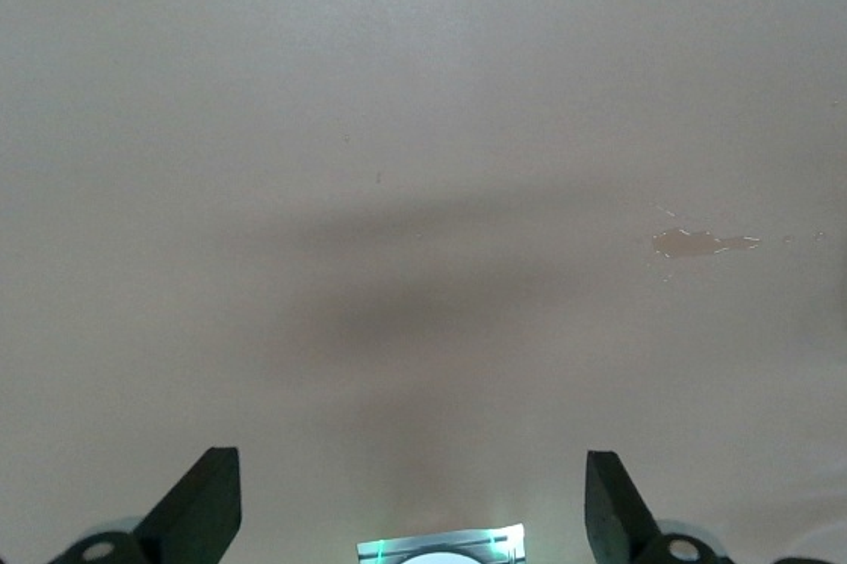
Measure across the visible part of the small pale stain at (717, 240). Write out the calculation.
Physical span ≈ 10.5 cm
Opposite edges: (653, 244), (755, 238)
Apparent span = √((755 − 653)² + (244 − 238)²) = 102 px
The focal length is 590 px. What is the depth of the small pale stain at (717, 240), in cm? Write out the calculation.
Distance = focal length × physical span ÷ apparent span = 590 × 10.5 ÷ 102 = 60.7 cm
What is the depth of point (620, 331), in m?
0.619
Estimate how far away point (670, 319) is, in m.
0.618
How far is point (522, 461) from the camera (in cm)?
66.1
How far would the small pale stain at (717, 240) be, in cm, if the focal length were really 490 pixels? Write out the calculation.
Distance = focal length × physical span ÷ apparent span = 490 × 10.5 ÷ 102 = 50.4 cm
